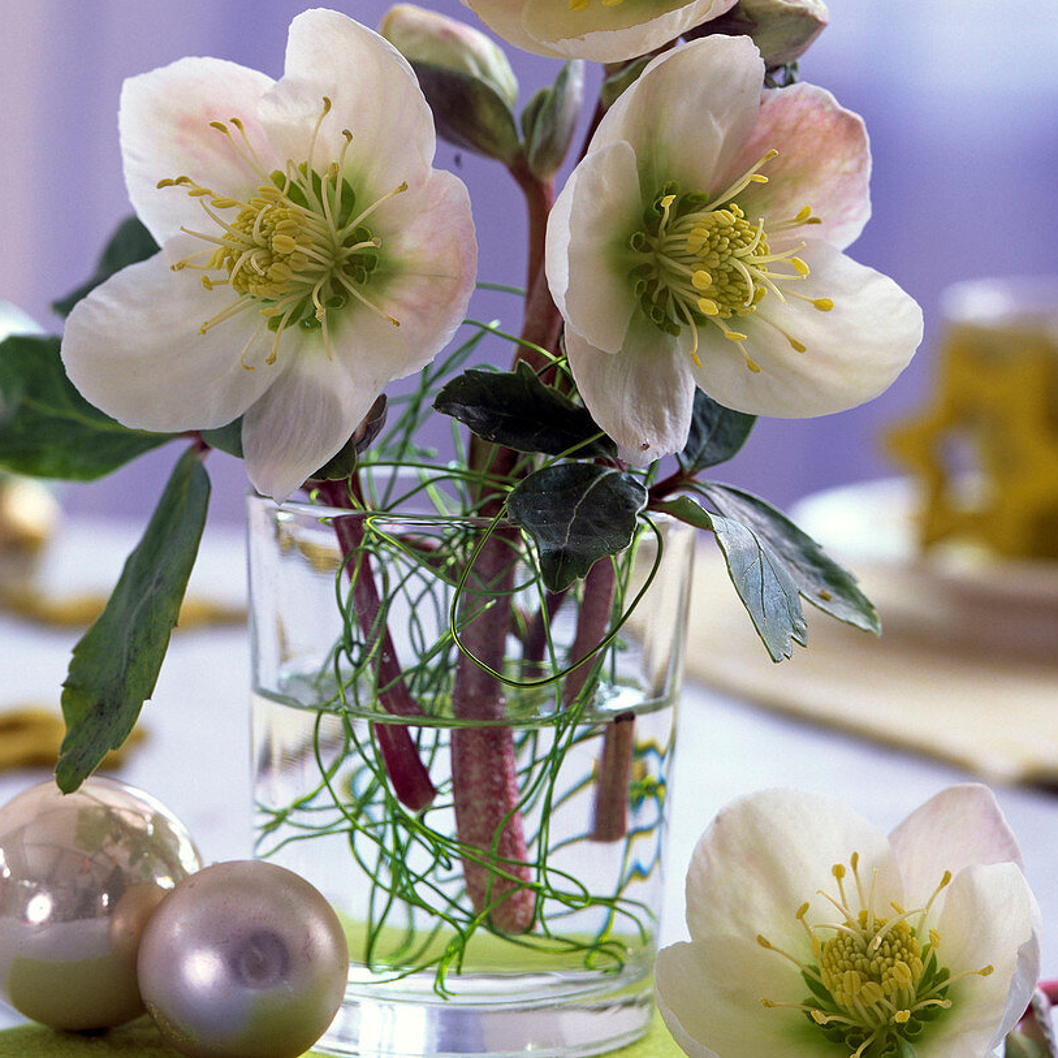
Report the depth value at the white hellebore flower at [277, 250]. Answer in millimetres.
Approx. 420 millimetres.
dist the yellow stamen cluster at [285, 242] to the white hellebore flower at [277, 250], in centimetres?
Approx. 0.2 centimetres.
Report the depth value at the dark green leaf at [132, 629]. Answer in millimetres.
Approx. 441 millimetres.
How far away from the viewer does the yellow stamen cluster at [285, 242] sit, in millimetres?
Approx. 420 millimetres.
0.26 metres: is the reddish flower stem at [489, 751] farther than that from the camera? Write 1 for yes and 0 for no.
1
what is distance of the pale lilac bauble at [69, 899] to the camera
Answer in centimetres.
Approx. 46.7 centimetres.
